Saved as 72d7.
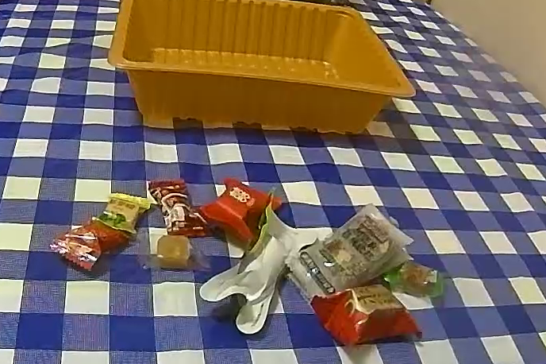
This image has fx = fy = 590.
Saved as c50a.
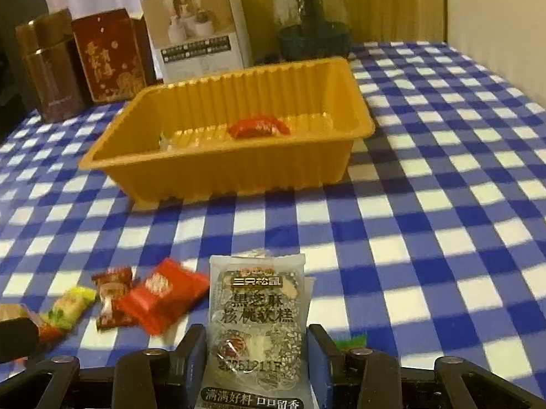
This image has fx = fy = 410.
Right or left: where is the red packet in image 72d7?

right

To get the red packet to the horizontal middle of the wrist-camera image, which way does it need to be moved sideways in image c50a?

right

